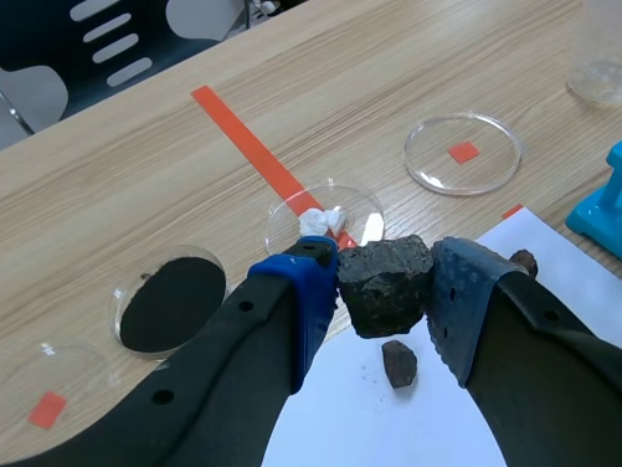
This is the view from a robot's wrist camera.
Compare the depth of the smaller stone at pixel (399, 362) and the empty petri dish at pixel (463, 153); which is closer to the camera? The nearer one is the smaller stone.
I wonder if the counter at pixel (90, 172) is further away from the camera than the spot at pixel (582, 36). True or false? True.
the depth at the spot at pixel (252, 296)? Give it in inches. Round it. Approximately 4 in.
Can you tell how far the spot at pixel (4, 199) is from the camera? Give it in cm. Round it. Roughly 46 cm.
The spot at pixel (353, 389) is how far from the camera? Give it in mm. Close to 292 mm.
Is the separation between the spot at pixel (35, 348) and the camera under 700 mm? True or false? True.
